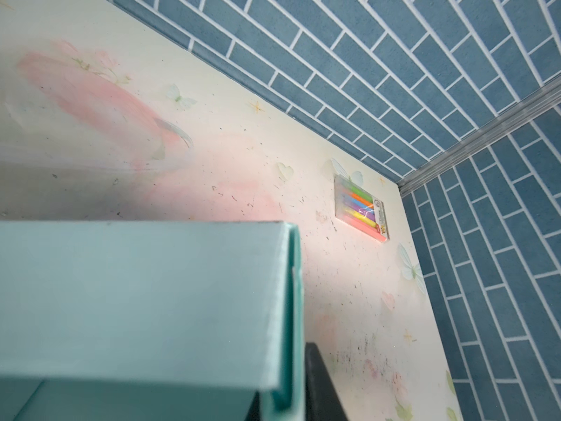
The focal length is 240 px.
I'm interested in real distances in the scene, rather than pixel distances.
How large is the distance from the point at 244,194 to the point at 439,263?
53.4 centimetres

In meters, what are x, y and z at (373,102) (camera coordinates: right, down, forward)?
(0.213, -0.227, 0.536)

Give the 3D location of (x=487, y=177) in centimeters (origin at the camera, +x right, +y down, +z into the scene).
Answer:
(50.1, -7.5, 55.4)

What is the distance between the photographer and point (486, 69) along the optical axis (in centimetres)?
46.9

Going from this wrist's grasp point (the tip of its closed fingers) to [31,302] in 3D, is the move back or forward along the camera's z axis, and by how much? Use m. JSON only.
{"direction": "back", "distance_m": 0.024}

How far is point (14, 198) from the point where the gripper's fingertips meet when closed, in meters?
0.275

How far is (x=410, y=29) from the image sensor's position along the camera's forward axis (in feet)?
1.392

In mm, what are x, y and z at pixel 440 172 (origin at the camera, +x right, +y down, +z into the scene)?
(452, -99, 653)

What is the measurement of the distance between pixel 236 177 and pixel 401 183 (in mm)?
576

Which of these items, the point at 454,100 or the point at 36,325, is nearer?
the point at 36,325

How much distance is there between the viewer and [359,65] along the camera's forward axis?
47.4 centimetres

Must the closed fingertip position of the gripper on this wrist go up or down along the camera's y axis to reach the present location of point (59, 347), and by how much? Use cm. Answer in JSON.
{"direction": "up", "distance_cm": 2.2}

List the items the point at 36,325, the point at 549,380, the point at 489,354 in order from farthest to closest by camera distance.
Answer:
the point at 489,354 > the point at 549,380 > the point at 36,325

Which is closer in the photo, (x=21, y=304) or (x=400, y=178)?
(x=21, y=304)

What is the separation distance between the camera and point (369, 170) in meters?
0.630

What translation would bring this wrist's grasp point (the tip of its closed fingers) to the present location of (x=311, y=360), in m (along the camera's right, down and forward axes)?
(0.007, -0.006, -0.013)

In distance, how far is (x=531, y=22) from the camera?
0.408 m

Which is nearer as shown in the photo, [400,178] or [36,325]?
[36,325]

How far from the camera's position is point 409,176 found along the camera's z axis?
2.335ft

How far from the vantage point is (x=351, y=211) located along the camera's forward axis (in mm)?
473

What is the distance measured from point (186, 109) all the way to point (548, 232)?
26.95 inches

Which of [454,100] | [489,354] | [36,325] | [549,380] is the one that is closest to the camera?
[36,325]

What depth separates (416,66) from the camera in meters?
0.471

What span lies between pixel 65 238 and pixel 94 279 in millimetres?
23

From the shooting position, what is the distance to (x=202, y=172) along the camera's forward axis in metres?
0.340

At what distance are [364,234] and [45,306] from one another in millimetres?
484

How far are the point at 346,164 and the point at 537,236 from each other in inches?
15.69
